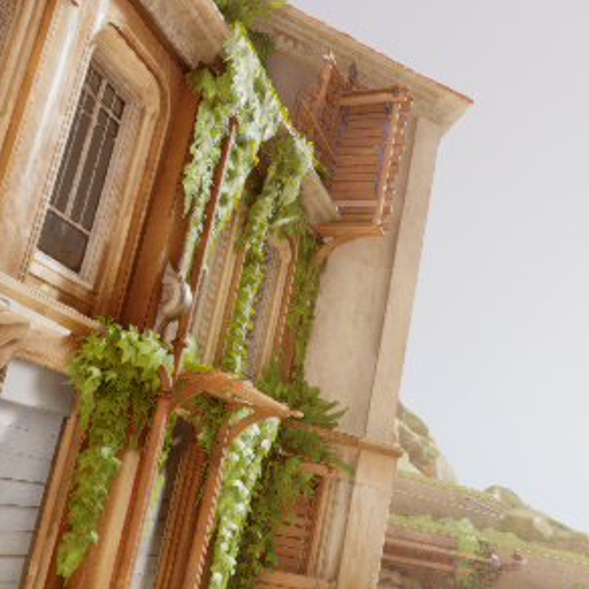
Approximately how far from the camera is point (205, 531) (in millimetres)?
9934

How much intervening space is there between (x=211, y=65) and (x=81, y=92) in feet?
7.07

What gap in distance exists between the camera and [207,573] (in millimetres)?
11301

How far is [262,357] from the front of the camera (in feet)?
41.6

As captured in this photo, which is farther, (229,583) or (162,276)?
(229,583)

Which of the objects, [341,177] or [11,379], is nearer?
[11,379]

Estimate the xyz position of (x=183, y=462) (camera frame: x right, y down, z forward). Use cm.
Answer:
(-179, 269, 998)

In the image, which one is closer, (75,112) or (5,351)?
(5,351)

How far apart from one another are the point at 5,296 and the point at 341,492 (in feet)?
29.8

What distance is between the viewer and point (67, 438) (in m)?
7.38

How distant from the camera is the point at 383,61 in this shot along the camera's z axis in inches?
599

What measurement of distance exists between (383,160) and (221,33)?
5.72 meters

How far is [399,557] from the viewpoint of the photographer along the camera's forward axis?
18.7 metres

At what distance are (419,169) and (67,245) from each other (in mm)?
10080

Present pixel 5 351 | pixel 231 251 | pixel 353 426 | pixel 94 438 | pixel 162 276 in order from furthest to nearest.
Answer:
pixel 353 426 > pixel 231 251 > pixel 162 276 > pixel 94 438 > pixel 5 351

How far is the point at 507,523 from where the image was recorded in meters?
28.7

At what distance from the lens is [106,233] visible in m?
8.14

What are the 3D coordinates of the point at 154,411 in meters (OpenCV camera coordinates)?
(-1.75, 1.47, 7.80)

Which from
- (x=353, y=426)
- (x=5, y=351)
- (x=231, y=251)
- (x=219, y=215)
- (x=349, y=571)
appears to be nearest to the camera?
(x=5, y=351)

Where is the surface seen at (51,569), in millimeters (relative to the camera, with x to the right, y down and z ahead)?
(-2846, 3227, 7061)

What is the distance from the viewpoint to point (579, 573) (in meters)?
22.8

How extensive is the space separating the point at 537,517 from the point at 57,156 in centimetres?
2855

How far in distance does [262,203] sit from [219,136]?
2.20 meters
